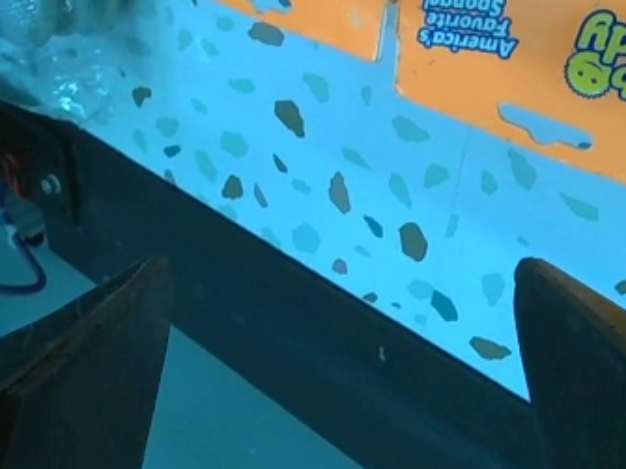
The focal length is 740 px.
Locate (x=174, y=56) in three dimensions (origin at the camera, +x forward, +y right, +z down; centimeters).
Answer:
(36.3, -6.8, -8.8)

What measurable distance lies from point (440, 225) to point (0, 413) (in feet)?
0.778

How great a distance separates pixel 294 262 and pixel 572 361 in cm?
27.3

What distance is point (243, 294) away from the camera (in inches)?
16.41

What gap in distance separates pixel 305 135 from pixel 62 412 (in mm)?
243

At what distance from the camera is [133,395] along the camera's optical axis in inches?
4.90

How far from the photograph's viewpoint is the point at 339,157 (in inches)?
12.58

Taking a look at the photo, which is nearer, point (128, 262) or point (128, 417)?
point (128, 417)

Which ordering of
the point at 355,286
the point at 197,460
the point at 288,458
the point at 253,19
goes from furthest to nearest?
1. the point at 197,460
2. the point at 288,458
3. the point at 355,286
4. the point at 253,19

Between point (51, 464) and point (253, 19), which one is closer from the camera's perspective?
point (51, 464)

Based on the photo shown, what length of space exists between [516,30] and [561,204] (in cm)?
8.7

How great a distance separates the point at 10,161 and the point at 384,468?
12.75 inches

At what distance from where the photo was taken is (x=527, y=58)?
19.2 centimetres

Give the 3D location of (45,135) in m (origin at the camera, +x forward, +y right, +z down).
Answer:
(0.473, -0.170, -0.064)

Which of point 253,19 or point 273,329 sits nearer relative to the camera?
point 253,19

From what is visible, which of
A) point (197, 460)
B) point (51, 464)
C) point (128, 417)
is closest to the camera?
point (51, 464)

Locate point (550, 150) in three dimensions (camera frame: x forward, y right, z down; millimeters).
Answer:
(201, 66, -23)

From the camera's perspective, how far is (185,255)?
441mm

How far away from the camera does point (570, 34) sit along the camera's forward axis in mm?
181

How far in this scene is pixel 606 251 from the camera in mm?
254

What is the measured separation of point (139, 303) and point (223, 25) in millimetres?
227

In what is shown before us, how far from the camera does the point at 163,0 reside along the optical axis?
1.139 feet

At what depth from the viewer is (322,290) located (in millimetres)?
372
